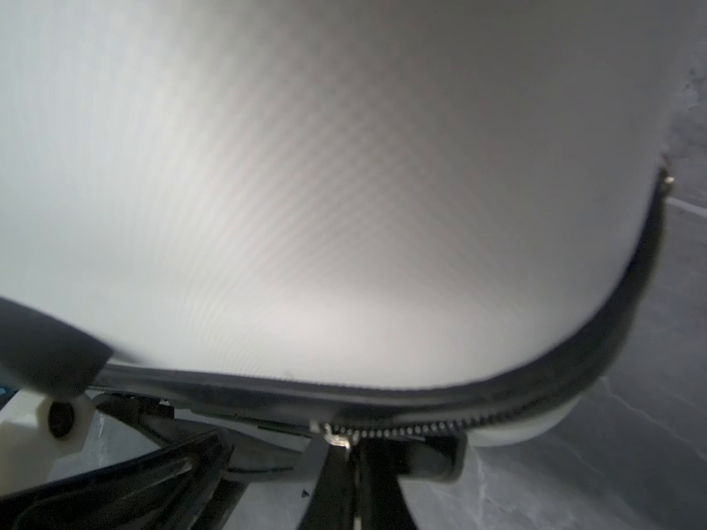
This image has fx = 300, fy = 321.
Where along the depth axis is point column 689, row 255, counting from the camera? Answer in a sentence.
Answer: The distance from the camera to point column 689, row 255 is 16.4 cm.
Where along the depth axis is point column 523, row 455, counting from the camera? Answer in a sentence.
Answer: The distance from the camera to point column 523, row 455 is 16.4 cm.
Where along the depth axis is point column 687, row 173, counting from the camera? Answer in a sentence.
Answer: The distance from the camera to point column 687, row 173 is 18.1 cm.
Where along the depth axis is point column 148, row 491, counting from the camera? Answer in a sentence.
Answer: The distance from the camera to point column 148, row 491 is 12.6 cm.
